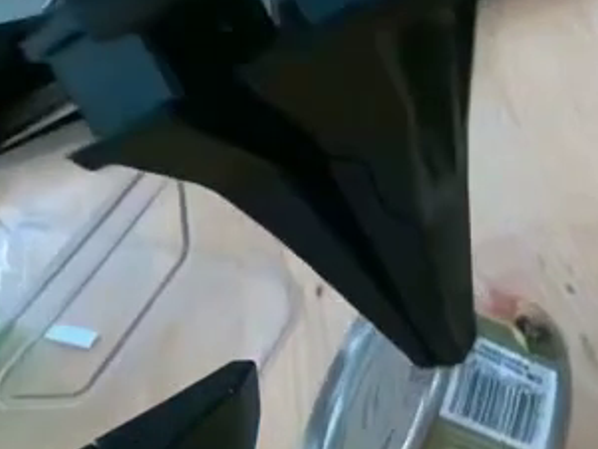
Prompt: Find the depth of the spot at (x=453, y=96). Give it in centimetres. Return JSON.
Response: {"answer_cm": 11.5}

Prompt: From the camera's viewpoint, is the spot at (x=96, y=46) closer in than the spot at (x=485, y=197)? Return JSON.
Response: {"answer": true}

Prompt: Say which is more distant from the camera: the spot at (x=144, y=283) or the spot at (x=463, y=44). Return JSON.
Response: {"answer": "spot at (x=144, y=283)"}

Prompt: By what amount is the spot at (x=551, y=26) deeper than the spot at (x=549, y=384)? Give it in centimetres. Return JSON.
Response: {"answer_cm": 20.8}

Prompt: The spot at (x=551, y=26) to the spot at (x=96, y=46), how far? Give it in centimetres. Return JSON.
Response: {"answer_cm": 29.8}

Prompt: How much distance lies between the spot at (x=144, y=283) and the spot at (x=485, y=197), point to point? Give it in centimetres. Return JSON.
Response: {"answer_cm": 16.6}

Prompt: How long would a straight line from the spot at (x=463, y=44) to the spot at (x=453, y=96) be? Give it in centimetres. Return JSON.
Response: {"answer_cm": 1.2}

